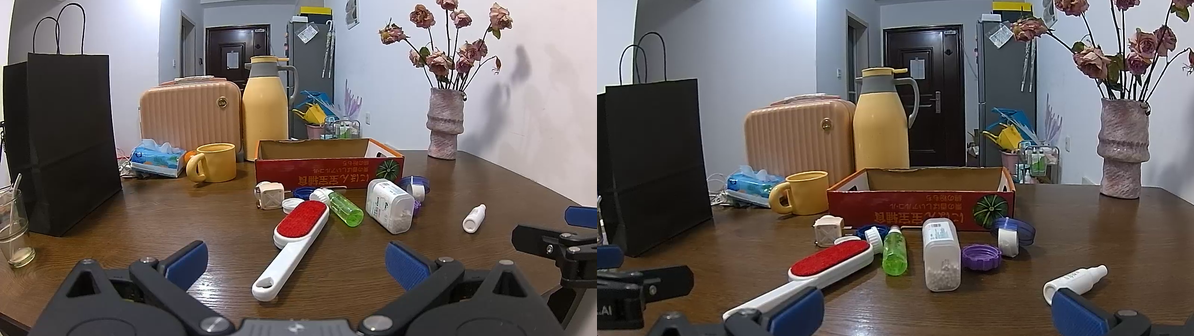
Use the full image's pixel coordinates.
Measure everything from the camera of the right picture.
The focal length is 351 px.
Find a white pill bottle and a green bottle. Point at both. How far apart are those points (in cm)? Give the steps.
White pill bottle: pixel (941, 254), depth ≈ 39.3 cm
Green bottle: pixel (894, 254), depth ≈ 44.6 cm
Gap in the image plane ≈ 6.1 cm
Depth gap = 44.6 - 39.3 = 5.3 cm
Straight-line distance = √(gap in the image plane² + depth gap²) = √(6.1² + 5.3²) = 8.1 cm
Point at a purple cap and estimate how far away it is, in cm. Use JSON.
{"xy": [981, 257], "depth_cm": 45.7}
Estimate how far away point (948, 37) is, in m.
4.678
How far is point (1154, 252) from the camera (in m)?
0.480
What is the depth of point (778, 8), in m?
2.681
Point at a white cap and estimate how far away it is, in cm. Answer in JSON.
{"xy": [1007, 239], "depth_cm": 47.6}
